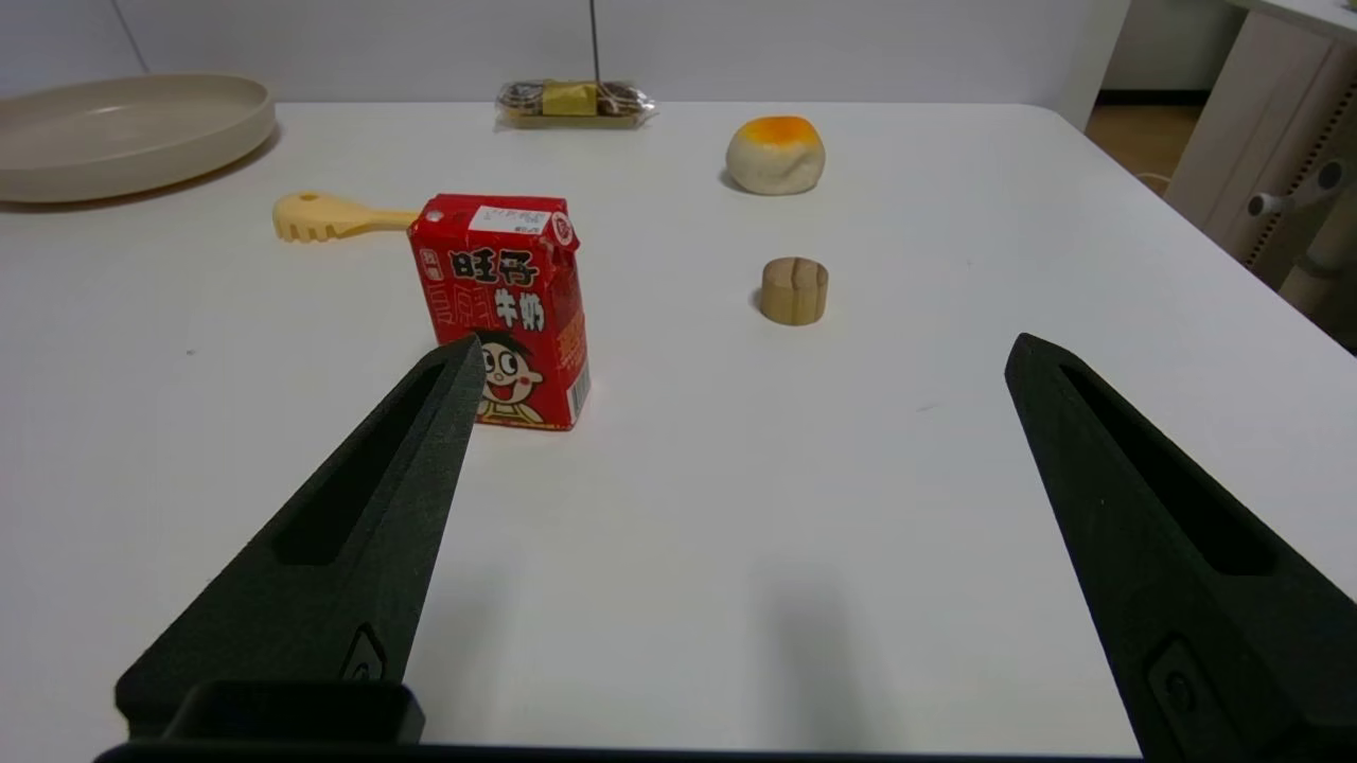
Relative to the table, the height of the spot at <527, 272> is 7.4 centimetres.
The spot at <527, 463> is 0.0 centimetres above the table.
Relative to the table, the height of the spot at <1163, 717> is 10.8 centimetres.
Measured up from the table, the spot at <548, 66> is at 2.9 centimetres.
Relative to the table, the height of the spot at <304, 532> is 12.3 centimetres.
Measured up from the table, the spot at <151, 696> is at 12.8 centimetres.
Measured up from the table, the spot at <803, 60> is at 3.4 centimetres.
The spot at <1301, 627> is 12.6 centimetres above the table.
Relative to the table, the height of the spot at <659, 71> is 2.4 centimetres.
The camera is 19.0 centimetres above the table.
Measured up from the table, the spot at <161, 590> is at 0.0 centimetres.
